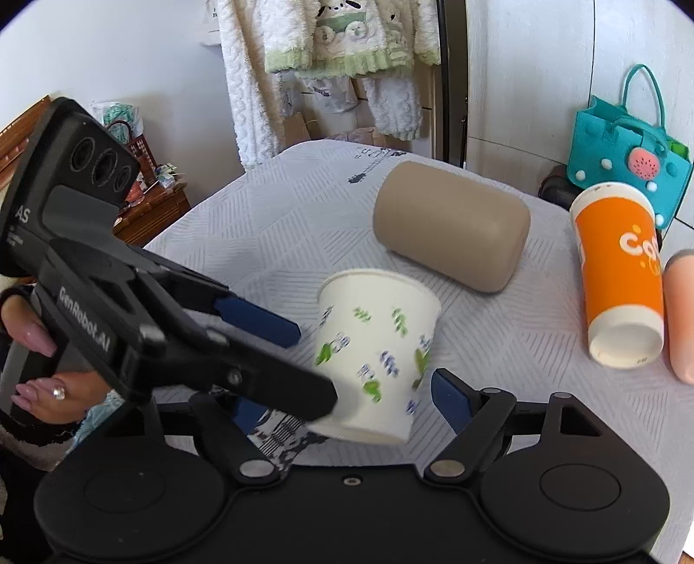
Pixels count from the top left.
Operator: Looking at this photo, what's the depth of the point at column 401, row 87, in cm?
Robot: About 83.7 cm.
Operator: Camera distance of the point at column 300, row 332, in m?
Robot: Approximately 0.212 m.
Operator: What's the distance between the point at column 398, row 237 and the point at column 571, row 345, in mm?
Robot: Best guess: 152 mm.
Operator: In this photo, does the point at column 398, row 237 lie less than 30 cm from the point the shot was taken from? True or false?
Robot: true
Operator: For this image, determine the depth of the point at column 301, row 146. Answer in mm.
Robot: I'd say 442 mm.
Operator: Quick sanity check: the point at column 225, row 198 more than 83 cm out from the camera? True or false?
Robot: false
